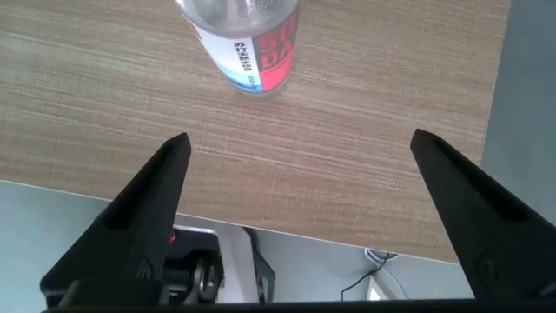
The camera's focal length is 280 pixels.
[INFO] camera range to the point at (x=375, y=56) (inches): 10.5
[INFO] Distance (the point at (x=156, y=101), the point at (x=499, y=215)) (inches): 10.4
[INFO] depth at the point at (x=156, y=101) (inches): 10.4
